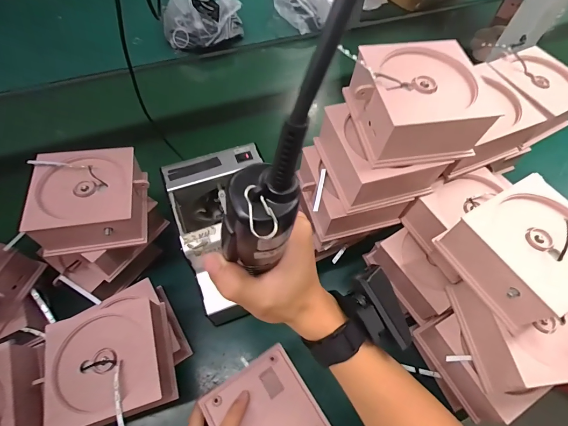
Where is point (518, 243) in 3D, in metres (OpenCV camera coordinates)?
(0.211, 0.027, 0.280)

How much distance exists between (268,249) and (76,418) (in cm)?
26.9

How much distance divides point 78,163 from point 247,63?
1.806 ft

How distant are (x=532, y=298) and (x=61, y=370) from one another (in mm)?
438

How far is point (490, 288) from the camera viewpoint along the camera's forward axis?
28.9cm

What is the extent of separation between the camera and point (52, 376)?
30.4cm

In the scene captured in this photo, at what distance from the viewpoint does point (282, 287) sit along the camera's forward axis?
229 millimetres

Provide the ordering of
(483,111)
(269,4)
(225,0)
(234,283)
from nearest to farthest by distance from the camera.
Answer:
(234,283) < (483,111) < (225,0) < (269,4)

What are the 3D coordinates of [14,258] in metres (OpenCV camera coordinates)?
(-0.315, 0.053, 0.363)

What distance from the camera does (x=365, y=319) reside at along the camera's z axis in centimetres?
26.4

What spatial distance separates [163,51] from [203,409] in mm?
885

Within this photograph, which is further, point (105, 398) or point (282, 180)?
point (105, 398)

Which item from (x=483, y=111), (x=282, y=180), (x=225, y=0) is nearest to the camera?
(x=282, y=180)

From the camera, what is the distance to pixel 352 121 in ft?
1.09

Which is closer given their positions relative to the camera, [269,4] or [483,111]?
[483,111]

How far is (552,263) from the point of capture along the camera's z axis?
271 millimetres

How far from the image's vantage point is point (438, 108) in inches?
10.74

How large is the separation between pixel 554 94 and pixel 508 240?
245 mm

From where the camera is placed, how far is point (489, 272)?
28.3 cm

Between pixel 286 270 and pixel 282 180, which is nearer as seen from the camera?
pixel 282 180

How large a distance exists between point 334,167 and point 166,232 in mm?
265

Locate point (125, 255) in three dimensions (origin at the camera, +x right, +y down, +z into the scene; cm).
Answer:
(-20.1, 5.4, 39.5)

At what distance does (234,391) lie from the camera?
1.152 feet
